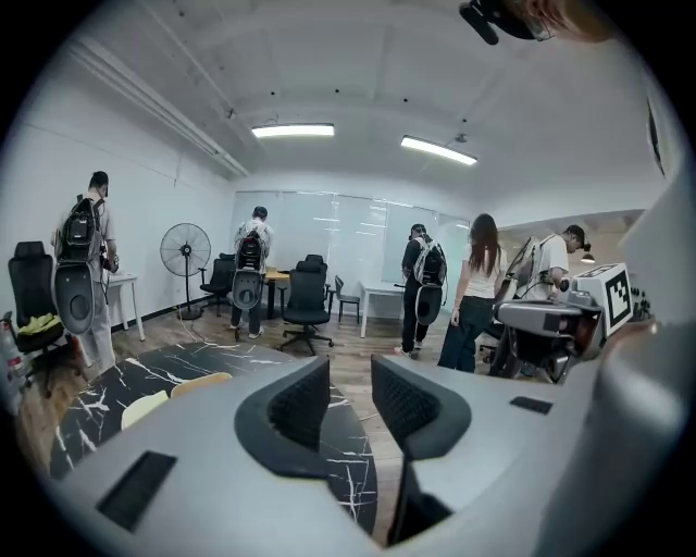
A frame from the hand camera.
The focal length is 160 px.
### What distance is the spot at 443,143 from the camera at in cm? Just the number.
229

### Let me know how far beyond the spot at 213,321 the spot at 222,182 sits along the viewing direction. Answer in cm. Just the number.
60

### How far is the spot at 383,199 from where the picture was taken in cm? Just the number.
301

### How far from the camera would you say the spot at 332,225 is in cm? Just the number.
301

